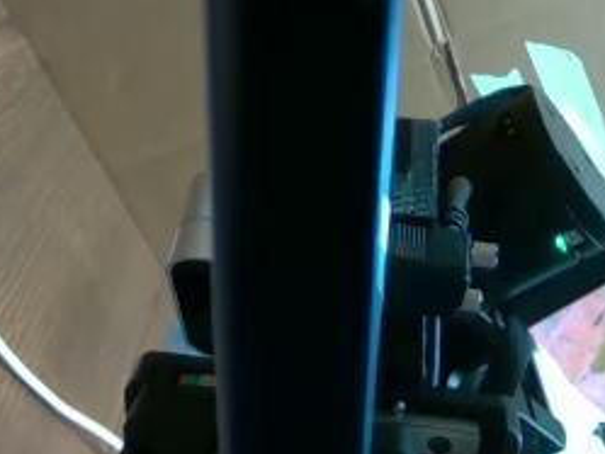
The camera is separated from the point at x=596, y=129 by 95.1 cm.
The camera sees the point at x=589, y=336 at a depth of 110.8 cm.
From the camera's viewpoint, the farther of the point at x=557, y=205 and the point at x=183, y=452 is the point at x=557, y=205.
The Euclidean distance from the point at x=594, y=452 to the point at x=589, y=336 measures 78.9 cm.
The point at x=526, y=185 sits 23.7 cm from the camera.
